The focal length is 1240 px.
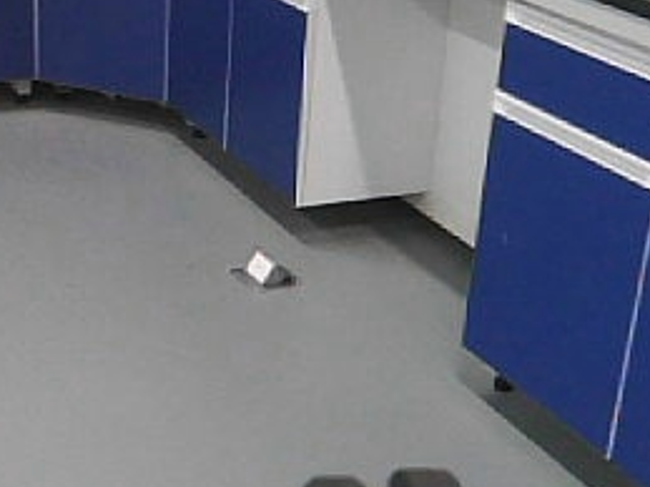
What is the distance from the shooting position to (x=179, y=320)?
2.32m

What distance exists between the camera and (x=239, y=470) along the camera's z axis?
73.68 inches

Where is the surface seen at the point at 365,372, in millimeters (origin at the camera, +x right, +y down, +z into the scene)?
(72, 231, 2190)

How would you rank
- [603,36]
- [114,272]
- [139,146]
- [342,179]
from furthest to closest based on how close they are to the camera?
[139,146]
[342,179]
[114,272]
[603,36]

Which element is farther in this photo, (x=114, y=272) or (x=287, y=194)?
(x=287, y=194)

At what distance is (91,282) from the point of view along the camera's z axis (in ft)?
8.00

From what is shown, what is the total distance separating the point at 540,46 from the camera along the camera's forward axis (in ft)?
6.06

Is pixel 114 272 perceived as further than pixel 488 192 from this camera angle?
Yes

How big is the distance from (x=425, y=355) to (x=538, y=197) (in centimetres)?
48.8

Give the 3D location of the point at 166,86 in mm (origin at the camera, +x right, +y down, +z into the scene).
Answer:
(-415, -413, 3270)

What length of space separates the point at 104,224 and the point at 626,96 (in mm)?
1352

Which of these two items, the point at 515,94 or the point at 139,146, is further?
the point at 139,146

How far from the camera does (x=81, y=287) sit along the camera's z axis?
2.41 m

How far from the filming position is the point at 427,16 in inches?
103.86

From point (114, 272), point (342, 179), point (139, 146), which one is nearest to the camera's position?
point (114, 272)

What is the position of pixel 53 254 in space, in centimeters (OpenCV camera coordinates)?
(-54.9, 2.3, 253.5)

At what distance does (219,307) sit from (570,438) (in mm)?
729

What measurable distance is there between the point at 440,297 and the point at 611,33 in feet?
2.95

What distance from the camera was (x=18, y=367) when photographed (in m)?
2.11

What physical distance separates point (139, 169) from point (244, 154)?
1.009 feet

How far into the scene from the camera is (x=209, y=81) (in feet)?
9.90

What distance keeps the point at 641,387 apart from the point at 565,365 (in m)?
0.17

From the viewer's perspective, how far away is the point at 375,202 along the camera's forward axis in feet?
9.73
